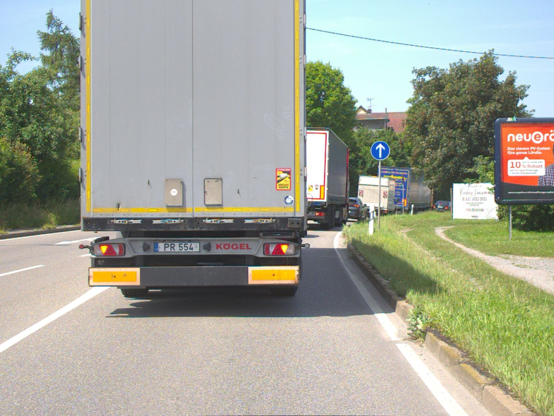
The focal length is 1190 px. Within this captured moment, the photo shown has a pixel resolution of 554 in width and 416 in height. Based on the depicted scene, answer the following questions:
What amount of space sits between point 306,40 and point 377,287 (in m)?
5.58

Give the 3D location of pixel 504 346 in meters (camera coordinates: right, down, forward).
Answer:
(1.84, 1.11, 9.56)

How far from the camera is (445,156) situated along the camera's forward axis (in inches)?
2433

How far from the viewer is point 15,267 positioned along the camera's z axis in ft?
70.8

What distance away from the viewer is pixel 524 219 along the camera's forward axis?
46.2 m

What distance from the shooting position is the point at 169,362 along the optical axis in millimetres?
10173

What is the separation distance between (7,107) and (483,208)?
24889 mm

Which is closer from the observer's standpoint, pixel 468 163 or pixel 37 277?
pixel 37 277

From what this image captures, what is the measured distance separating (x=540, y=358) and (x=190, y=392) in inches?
104

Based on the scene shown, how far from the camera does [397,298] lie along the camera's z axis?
50.1ft

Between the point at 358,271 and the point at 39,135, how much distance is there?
24.1 meters

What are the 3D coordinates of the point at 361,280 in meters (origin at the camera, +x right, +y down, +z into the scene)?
(1.37, 1.16, 19.20)

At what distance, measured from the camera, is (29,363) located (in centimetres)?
1016

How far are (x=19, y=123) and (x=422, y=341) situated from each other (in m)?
33.2

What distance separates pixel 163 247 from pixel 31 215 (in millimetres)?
26967

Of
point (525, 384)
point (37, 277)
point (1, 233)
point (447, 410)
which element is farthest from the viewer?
point (1, 233)

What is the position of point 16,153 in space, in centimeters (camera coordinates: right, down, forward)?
(-824, -172, 3754)

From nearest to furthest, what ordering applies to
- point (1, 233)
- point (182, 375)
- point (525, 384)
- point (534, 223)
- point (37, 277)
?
point (525, 384) → point (182, 375) → point (37, 277) → point (1, 233) → point (534, 223)

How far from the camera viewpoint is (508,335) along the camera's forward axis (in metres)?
9.91

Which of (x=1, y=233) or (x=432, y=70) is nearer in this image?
(x=1, y=233)

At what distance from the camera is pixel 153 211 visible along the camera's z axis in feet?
43.4

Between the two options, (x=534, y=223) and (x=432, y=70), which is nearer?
(x=534, y=223)

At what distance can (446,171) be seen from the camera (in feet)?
209
